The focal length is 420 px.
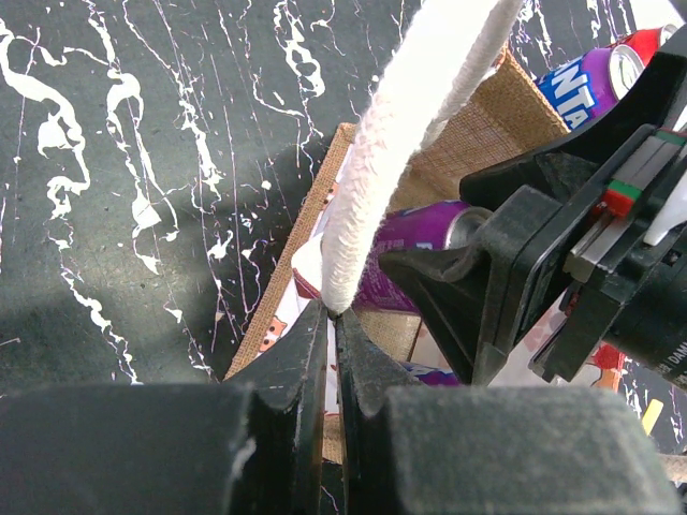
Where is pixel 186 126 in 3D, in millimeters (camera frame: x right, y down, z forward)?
(-94, -84, 263)

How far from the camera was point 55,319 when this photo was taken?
22.1cm

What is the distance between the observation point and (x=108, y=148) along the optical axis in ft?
0.788

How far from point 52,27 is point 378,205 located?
0.251m

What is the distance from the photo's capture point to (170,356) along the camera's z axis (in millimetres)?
247

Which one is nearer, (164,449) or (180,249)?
(164,449)

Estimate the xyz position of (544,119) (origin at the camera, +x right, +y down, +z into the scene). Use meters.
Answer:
(0.099, -0.067, 0.198)

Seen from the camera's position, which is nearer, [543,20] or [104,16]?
[104,16]

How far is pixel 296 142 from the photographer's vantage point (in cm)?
30.0

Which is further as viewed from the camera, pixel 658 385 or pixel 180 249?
pixel 658 385

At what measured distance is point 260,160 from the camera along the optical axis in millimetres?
285

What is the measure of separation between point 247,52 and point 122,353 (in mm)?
211

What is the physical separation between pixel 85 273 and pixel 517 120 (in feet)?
0.791

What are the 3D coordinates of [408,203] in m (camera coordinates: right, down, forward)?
(0.058, -0.046, 0.336)

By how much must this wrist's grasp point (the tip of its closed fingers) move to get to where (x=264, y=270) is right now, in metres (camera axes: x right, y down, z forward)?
(-0.045, -0.012, 0.131)

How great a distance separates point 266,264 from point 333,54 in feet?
0.566

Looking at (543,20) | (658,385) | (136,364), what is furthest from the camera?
(658,385)

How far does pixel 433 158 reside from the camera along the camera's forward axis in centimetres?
27.4

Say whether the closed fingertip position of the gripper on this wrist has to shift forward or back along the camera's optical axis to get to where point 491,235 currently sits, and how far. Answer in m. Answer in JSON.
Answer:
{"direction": "back", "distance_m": 0.040}

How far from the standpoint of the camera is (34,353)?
8.47 inches

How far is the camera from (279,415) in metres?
0.041

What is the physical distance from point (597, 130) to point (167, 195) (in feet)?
0.732

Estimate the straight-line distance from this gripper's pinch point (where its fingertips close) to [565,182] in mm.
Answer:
118

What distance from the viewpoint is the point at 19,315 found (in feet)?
0.700

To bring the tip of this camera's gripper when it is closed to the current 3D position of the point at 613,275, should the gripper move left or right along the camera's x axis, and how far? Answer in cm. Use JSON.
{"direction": "right", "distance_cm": 7.1}

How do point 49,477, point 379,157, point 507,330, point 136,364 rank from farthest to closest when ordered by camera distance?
1. point 136,364
2. point 507,330
3. point 379,157
4. point 49,477

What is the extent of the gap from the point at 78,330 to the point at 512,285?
0.220 m
